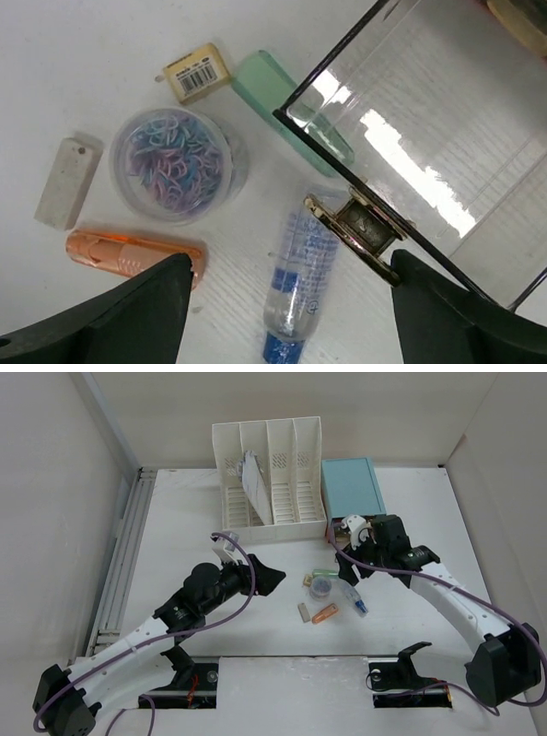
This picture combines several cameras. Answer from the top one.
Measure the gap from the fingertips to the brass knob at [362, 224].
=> About 1.3 inches
